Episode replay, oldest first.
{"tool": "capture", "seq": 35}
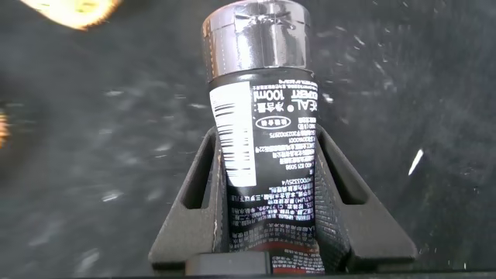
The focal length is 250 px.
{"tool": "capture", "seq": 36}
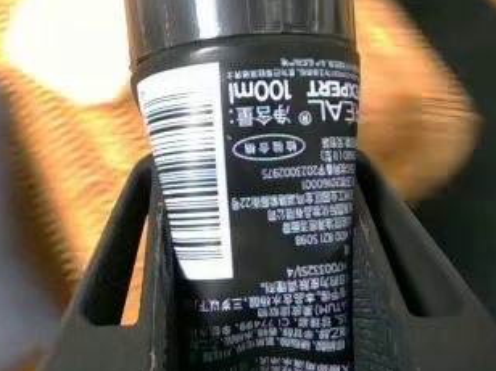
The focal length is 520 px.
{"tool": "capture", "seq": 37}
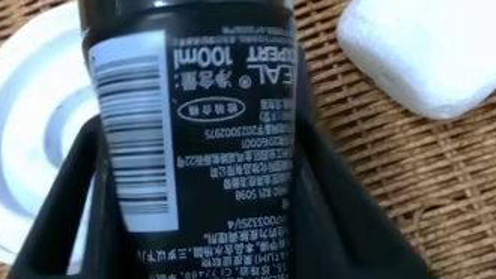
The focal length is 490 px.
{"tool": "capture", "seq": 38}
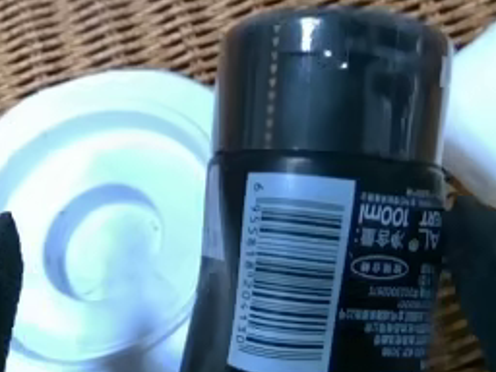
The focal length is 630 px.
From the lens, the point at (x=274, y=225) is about 11.4 centimeters away.
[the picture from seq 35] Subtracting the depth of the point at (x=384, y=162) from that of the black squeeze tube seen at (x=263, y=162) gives -8.5 centimeters.
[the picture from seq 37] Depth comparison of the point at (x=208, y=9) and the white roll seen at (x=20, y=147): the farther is the white roll seen at (x=20, y=147).
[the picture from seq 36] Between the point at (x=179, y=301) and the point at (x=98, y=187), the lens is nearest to the point at (x=179, y=301).
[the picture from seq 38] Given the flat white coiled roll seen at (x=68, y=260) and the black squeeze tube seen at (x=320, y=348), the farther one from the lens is the flat white coiled roll.
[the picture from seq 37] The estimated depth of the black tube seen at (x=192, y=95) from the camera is 8.7 centimeters.
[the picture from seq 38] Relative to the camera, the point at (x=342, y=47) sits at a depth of 11.7 centimeters.
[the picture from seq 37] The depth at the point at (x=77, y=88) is 17.2 centimeters.
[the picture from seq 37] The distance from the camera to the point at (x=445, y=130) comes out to 21.0 centimeters.
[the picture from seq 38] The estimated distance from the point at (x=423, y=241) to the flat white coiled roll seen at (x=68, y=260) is 10.0 centimeters.
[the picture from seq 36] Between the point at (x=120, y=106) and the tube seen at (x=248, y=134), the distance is 17.7 centimeters.
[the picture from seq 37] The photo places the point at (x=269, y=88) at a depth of 9.4 centimeters.
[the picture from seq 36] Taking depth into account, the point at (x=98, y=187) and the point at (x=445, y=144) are 15.1 centimeters apart.
